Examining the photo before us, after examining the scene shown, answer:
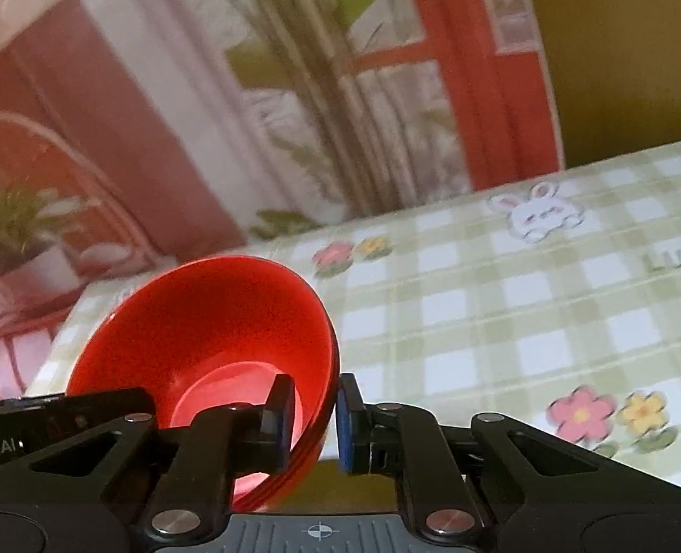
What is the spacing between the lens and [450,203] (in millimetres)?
480

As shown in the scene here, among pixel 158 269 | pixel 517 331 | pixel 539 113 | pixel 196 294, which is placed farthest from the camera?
pixel 158 269

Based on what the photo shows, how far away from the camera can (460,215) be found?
45.2 cm

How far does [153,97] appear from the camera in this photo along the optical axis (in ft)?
1.470

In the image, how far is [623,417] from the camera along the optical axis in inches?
9.44

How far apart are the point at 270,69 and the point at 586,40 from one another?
33.8 centimetres

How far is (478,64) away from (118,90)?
37.7 cm

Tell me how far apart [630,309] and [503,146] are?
0.809 ft

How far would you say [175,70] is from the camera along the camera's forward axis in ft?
1.405

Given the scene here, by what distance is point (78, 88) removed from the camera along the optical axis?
42.6 cm

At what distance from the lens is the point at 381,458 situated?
9.5cm

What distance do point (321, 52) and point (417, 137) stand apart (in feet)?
0.449

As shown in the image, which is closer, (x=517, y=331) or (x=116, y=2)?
(x=517, y=331)

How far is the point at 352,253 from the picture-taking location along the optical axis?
1.532 feet

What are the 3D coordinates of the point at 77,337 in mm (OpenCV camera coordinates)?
(-336, 80, 530)

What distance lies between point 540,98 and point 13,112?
1.954ft

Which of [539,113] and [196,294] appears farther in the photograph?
[539,113]

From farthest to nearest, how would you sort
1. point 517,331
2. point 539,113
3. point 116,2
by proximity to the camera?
point 539,113 > point 116,2 > point 517,331

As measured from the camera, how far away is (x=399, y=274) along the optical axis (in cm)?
41.5

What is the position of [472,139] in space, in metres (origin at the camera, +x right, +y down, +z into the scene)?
(0.143, -0.146, 0.473)

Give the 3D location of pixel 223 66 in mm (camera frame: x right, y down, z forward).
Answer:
(-116, -213, 430)

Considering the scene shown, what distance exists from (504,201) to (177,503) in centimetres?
44.6

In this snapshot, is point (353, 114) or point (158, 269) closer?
point (353, 114)
